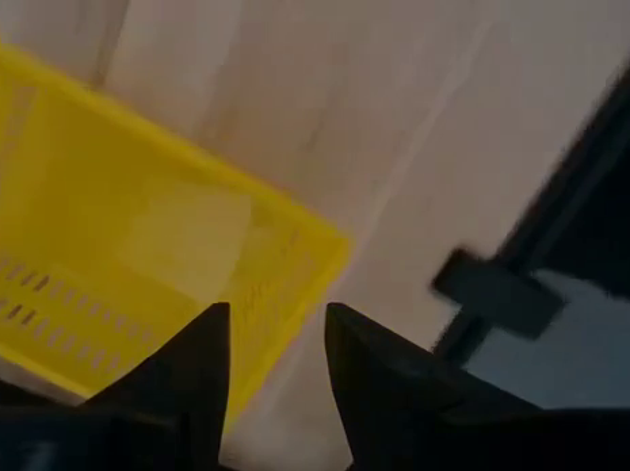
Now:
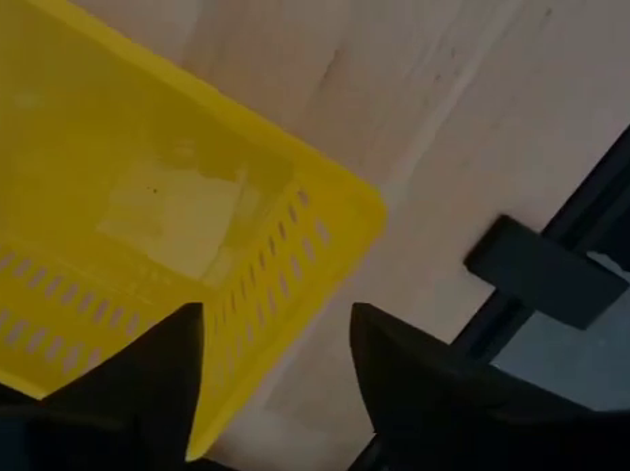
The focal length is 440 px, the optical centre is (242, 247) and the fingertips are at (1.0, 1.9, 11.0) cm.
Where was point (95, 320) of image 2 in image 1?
[129, 334]
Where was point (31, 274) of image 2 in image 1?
[72, 299]
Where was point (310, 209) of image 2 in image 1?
[294, 248]
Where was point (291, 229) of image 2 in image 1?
[278, 264]
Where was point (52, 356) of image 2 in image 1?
[96, 363]
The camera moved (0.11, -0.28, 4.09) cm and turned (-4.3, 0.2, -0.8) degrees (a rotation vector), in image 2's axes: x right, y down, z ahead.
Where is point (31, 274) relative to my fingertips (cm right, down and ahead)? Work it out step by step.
Match in image 1: (72, 299)
Lens distortion: small
Corrected for the turn = (72, 299) rotated by (4.3, -0.2, 0.8) degrees = (71, 263)
Shift in x = 71 - 31 = 40 px
Pixels from centre = 71 - 242 = -171 px
Depth = (focal length · move right - pixels from centre · move ahead) / shift = (440 · 0.11 - (-171) · 4.09) / 40 = (48.4 - (-699.39)) / 40 = 747.79 / 40 = 18.7 cm
Right of the camera = (x - centre x) · depth / focal length = (31 - 242) · 18.7 / 440 = -9.0 cm
Down from the camera = (y - centre y) · depth / focal length = (274 - 247) · 18.7 / 440 = 1.1 cm
From the fingertips = (right, down, depth) - fingertips = (-9.0, 1.1, 18.7) - (1.0, 1.9, 11.0) = (-10.0, -0.8, 7.7) cm
Between the fingers? no
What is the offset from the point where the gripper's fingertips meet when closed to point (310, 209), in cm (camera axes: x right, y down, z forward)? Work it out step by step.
Match in image 1: (294, 248)
Lens distortion: small, but the point shifts too little to triangulate reliably
Depth by eye ≈ 16.3 cm
Right of the camera = (x - centre x) · depth / focal length = (310 - 242) · 16.3 / 440 = 2.5 cm
Down from the camera = (y - centre y) · depth / focal length = (209 - 247) · 16.3 / 440 = -1.4 cm
From the fingertips = (right, down, depth) - fingertips = (2.5, -1.4, 16.3) - (1.0, 1.9, 11.0) = (1.5, -3.3, 5.3) cm
Between the fingers? no
